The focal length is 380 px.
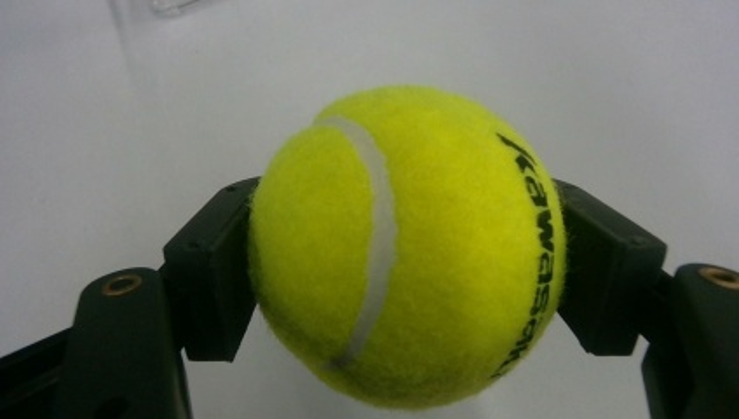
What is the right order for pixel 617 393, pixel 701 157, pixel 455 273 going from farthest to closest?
pixel 701 157 → pixel 617 393 → pixel 455 273

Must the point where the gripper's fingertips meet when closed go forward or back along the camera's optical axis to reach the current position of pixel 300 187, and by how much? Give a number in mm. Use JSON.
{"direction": "back", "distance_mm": 40}

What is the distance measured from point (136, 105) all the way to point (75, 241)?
8.0cm

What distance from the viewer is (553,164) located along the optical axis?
0.650ft

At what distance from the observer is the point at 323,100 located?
210 mm

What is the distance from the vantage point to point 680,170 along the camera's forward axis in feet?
0.64

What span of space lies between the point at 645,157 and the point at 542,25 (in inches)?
3.63

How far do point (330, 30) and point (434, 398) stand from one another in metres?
0.20

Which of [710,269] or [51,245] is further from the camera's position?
[51,245]

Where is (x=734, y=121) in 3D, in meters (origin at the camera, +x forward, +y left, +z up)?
(0.201, -0.195, 0.047)

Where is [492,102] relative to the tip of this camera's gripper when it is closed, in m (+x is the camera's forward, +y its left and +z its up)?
(0.094, -0.058, 0.065)

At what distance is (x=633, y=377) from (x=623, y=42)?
6.96 inches

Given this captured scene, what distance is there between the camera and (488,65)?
8.30 inches

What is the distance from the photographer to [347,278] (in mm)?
67

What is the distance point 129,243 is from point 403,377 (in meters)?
0.18

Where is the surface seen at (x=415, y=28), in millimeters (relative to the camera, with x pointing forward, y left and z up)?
(217, -27, 103)

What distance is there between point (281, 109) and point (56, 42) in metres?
0.14

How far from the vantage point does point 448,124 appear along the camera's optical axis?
69mm

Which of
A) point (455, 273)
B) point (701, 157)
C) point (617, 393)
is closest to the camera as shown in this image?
point (455, 273)

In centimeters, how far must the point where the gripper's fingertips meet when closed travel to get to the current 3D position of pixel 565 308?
4.7

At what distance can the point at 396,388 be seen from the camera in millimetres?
70

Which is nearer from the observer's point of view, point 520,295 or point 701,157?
point 520,295

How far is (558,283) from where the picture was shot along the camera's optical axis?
0.248 ft

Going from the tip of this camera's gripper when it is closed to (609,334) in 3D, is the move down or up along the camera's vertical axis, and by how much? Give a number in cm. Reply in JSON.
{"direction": "down", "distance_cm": 1.9}

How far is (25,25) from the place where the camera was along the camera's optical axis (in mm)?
226

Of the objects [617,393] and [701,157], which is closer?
[617,393]

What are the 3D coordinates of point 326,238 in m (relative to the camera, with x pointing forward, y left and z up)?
(0.068, 0.007, -0.005)
